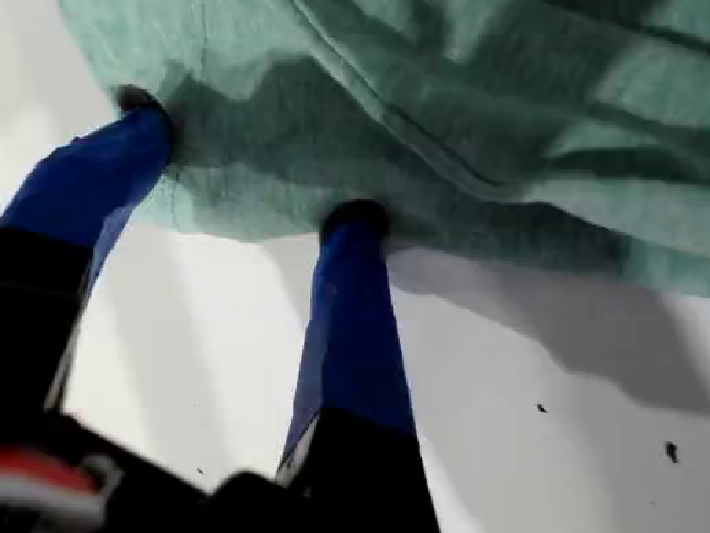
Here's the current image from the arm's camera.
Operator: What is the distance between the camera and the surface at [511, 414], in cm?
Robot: 16.3 cm.
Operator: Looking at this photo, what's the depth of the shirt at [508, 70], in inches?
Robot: 4.7 in.
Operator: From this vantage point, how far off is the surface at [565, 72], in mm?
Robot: 116 mm.
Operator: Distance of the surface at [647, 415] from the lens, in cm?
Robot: 14.7 cm.
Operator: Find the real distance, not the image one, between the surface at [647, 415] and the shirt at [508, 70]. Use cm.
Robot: 8.0 cm.
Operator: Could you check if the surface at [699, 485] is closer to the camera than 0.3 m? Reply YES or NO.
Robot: YES.
